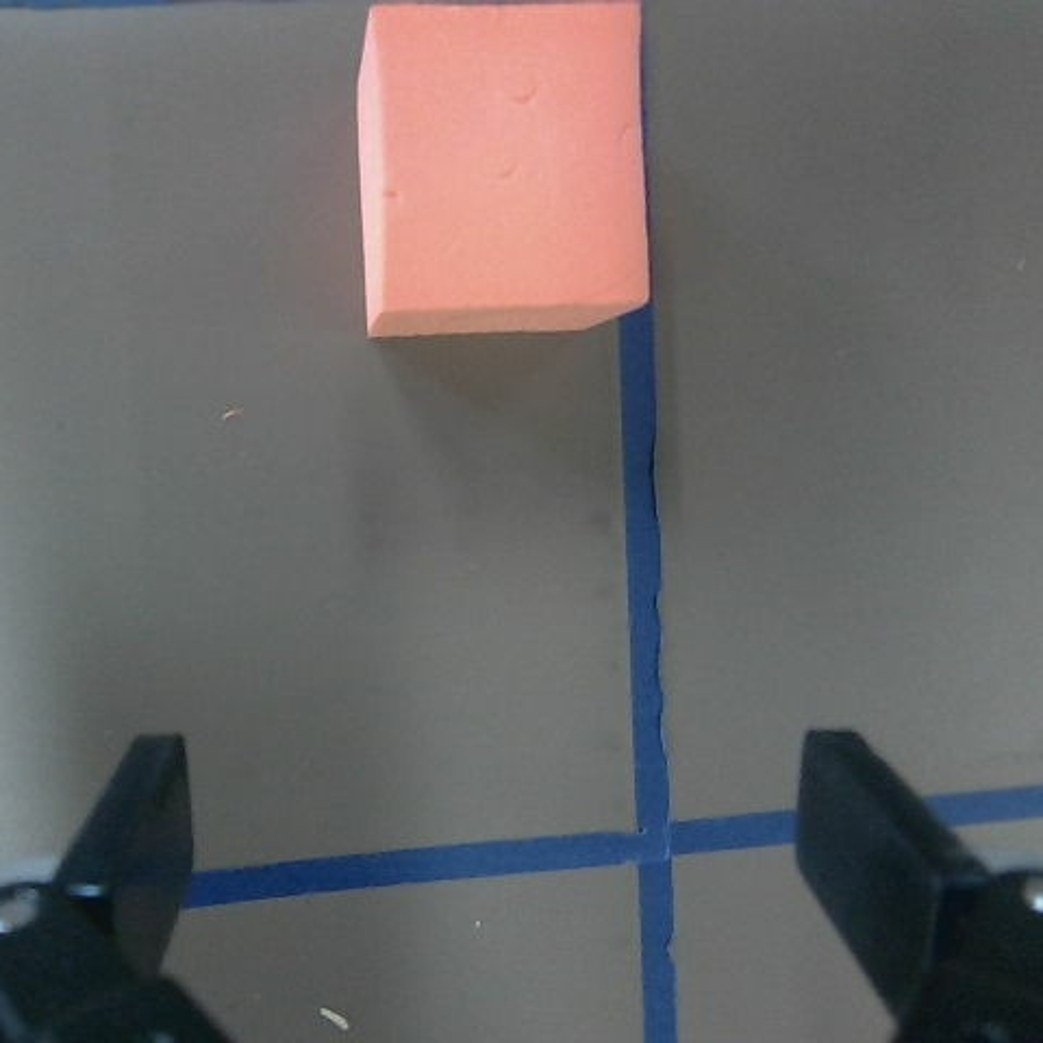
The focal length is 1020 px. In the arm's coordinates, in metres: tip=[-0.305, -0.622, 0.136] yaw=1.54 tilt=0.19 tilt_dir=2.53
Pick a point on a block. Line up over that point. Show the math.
Block: at (498, 109)
Spot straight below the gripper: (421, 633)
Gap right in the image ≈ 0.012 m
Gap up in the image ≈ 0.123 m
Image right, in the arm's axes = (cos(yaw), sin(yaw)) = (cos(1.54), sin(1.54)) = (0.031, 1.000)
Image up, in the arm's axes = (-sin(yaw), cos(yaw)) = (-1.000, 0.031)
Move = gap right × image right + gap up × image up = 0.012 × (0.031, 1.000) + 0.123 × (-1.000, 0.031) = (-0.123, 0.016) m
New position = tip + move = (-0.305, -0.622) + (-0.123, 0.016) = (-0.428, -0.606) m
Length of the move = √((-0.123)² + 0.016²) = 0.124 m
Lined up before the move (within 0.02 m)? 0.124 ≥ 0.02, so no
